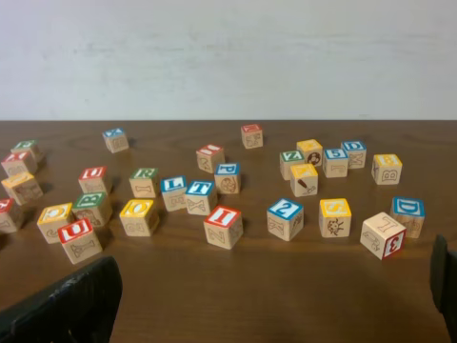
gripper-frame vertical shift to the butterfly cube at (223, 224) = 11 cm down
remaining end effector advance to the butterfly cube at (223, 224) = 19 cm
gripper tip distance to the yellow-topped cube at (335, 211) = 24 cm
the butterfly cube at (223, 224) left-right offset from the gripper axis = 5 cm to the left
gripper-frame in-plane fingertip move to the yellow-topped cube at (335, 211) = 7 cm to the right and 10 cm down
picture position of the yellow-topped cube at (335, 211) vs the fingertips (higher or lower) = higher
